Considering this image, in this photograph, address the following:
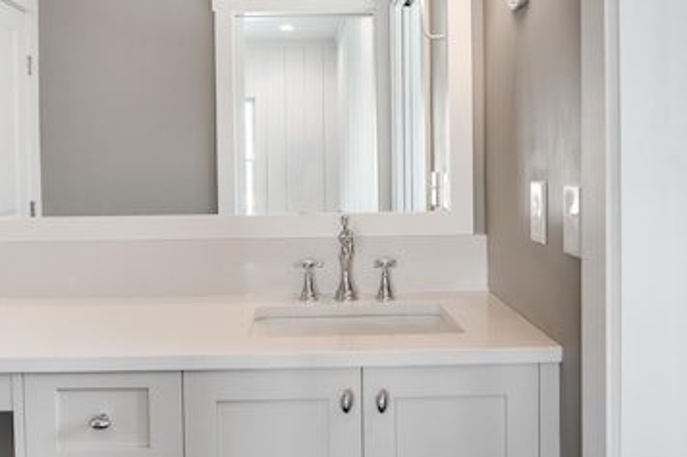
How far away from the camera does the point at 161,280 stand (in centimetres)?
183

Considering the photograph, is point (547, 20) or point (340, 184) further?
point (340, 184)

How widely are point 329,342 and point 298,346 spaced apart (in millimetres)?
77

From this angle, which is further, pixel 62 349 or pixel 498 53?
pixel 498 53

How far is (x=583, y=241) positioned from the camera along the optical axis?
1203mm

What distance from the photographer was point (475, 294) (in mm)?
1844

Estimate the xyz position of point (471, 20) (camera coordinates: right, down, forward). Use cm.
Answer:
(35, -57, 179)

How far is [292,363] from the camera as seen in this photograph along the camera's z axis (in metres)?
1.33

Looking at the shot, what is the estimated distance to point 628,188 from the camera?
1.10 meters

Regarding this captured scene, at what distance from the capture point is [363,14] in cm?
180

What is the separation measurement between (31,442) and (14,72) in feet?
3.31

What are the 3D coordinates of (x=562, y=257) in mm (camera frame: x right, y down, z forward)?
(425, 53, 1336)

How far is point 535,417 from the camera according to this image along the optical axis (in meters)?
1.38

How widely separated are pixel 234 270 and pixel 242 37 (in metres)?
0.64

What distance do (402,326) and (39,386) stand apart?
87 cm

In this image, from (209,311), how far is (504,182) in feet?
2.63

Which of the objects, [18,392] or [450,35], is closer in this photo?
[18,392]

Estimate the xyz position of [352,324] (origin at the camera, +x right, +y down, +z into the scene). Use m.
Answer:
(0.02, 0.25, 1.77)

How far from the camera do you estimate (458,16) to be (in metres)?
1.79

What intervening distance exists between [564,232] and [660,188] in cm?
23

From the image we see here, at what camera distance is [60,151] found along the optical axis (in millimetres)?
1814
